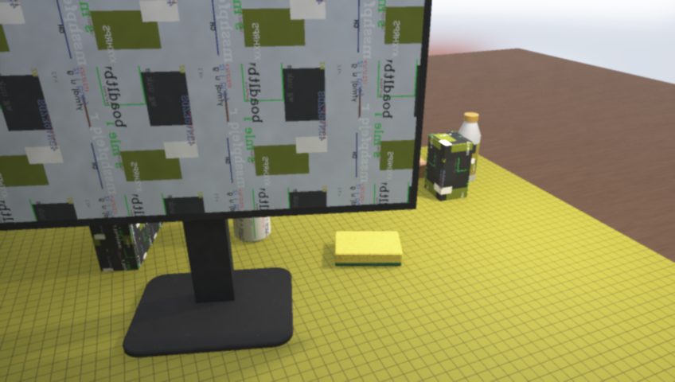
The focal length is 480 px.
The photo places the monitor at <208, 136> at a depth of 0.575m.
Looking through the camera, the sponge at <368, 249> is about 0.788m away.
Looking through the camera, the box at <448, 165> is about 0.964m away.
Subtracting the depth of the point at <298, 116> from that of the point at <511, 200> gives 0.425m.
The actual distance between the monitor at <208, 136> and the box at <448, 165> is close to 0.541m.
The 3D distance between the point at <298, 116> and the sponge at <368, 249> comes to 0.297m.
